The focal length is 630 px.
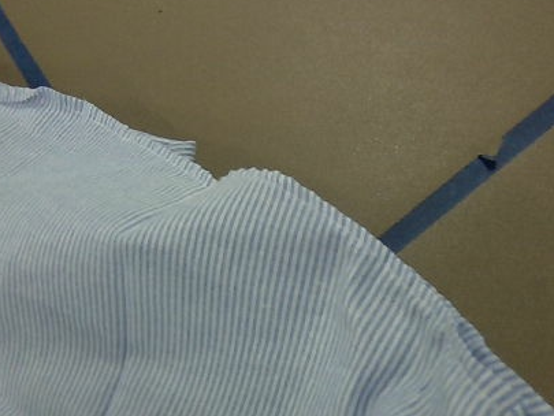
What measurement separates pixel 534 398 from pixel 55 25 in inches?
12.55

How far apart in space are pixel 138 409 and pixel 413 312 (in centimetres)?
10.6

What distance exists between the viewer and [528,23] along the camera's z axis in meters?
0.257

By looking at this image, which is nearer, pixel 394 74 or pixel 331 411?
pixel 331 411

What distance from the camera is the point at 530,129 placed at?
23.6cm

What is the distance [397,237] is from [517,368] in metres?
0.064

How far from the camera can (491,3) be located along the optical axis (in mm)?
268

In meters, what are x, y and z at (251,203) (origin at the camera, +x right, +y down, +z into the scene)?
(-0.009, -0.002, 0.214)

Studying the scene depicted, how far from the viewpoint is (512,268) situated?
21.4 centimetres

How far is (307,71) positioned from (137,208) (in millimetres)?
101

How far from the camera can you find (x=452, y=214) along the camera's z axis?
232 millimetres

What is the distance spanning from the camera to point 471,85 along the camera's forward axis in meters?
0.254

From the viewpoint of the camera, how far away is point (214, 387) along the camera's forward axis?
0.217 metres

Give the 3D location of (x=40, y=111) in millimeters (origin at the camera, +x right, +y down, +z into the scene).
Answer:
(-112, -46, 311)

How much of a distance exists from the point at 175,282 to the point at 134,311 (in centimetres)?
2.1

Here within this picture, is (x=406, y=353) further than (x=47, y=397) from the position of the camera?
No

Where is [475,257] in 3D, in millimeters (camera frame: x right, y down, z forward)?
(71, 18, 221)

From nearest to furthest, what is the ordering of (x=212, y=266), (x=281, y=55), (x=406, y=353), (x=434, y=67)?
(x=406, y=353) < (x=212, y=266) < (x=434, y=67) < (x=281, y=55)

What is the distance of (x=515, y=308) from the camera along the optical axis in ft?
0.681

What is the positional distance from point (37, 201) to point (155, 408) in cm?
9.9

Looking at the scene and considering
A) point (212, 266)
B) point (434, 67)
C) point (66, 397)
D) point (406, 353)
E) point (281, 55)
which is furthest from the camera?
point (281, 55)

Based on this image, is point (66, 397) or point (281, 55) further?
point (281, 55)

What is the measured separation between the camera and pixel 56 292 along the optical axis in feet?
0.788
